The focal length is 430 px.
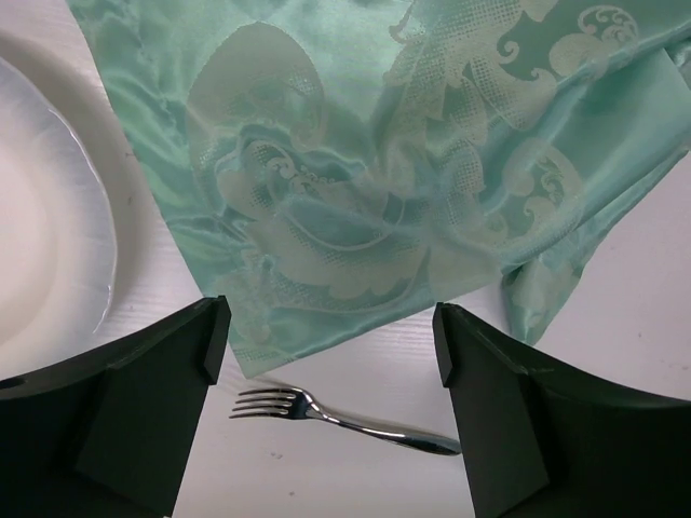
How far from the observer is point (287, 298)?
0.276 metres

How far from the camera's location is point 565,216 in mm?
258

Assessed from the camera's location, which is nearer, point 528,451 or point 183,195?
point 528,451

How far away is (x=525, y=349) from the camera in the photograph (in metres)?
0.099

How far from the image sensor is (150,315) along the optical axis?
0.887 feet

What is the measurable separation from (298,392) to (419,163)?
0.179 m

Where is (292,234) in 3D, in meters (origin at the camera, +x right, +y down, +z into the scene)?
(-0.033, -0.018, 0.265)

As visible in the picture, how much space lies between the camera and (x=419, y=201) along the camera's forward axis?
26.5 centimetres

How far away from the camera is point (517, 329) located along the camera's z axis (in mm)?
301

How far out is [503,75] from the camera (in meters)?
0.235

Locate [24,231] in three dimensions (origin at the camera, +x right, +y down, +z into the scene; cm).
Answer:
(-18.6, -1.8, 24.3)

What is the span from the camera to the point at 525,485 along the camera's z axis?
0.262 feet

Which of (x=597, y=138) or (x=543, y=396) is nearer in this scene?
(x=543, y=396)

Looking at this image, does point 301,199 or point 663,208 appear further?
point 663,208

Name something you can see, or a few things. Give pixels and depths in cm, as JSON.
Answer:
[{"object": "fork", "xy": [346, 419], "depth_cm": 32.0}]

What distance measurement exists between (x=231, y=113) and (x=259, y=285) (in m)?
0.104

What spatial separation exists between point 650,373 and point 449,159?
0.899ft

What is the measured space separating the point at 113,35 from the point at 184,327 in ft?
0.609
